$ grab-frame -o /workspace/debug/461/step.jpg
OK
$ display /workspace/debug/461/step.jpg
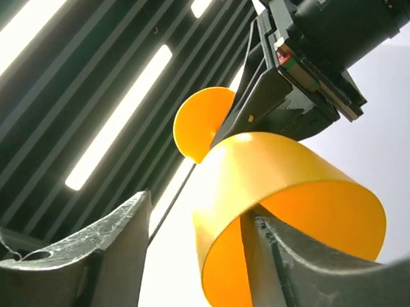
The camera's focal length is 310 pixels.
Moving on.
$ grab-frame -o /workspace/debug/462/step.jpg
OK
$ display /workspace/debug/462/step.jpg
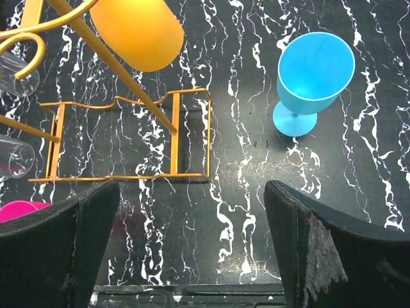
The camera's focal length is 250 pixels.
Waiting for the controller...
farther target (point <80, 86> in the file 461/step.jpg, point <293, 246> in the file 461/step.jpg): point <80, 86> in the file 461/step.jpg
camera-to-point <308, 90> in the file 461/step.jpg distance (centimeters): 19.3
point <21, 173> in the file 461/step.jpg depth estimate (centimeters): 162.1
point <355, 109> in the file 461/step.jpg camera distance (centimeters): 20.5
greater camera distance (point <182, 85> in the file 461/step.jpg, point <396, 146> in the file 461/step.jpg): point <182, 85> in the file 461/step.jpg
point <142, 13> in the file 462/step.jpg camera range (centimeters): 24.1
